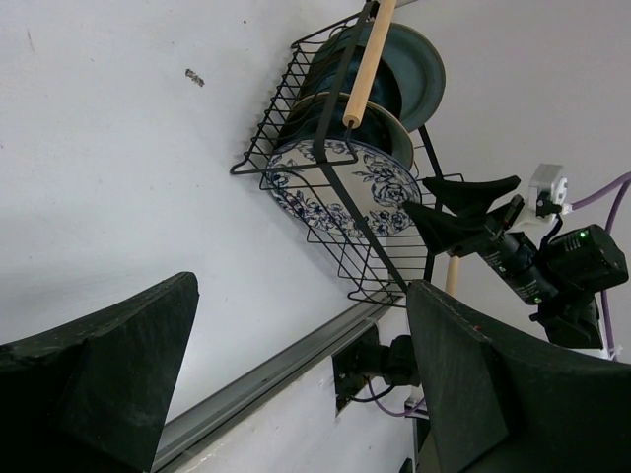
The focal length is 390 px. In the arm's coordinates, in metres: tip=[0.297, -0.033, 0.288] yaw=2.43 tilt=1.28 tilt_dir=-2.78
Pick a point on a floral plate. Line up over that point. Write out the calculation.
Floral plate: at (378, 182)
Going straight down, the gripper lands at: (10, 282)
Offset right in the picture ≈ 0.320 m
Offset up in the picture ≈ 0.128 m
Picture right, in the arm's axes = (cos(yaw), sin(yaw)) = (cos(2.43), sin(2.43)) = (-0.757, 0.653)
Picture up, in the arm's axes = (-sin(yaw), cos(yaw)) = (-0.653, -0.757)
Move = offset right × picture right + offset up × picture up = 0.320 × (-0.757, 0.653) + 0.128 × (-0.653, -0.757) = (-0.326, 0.112) m
Target = tip + move = (0.297, -0.033) + (-0.326, 0.112) = (-0.029, 0.079) m
Length of the move = √((-0.326)² + 0.112²) = 0.345 m
Lined up before the move (within 0.02 m)? 0.345 ≥ 0.02, so no
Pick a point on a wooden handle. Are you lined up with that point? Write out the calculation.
Wooden handle: at (356, 107)
Going straight down, the gripper lands at: (10, 282)
Offset right in the picture ≈ 0.209 m
Offset up in the picture ≈ 0.177 m
Picture right, in the arm's axes = (cos(yaw), sin(yaw)) = (cos(2.43), sin(2.43)) = (-0.757, 0.653)
Picture up, in the arm's axes = (-sin(yaw), cos(yaw)) = (-0.653, -0.757)
Move = offset right × picture right + offset up × picture up = 0.209 × (-0.757, 0.653) + 0.177 × (-0.653, -0.757) = (-0.274, 0.002) m
Target = tip + move = (0.297, -0.033) + (-0.274, 0.002) = (0.023, -0.031) m
Length of the move = √((-0.274)² + 0.002²) = 0.274 m
Lined up (within 0.02 m)? 0.274 ≥ 0.02, so no
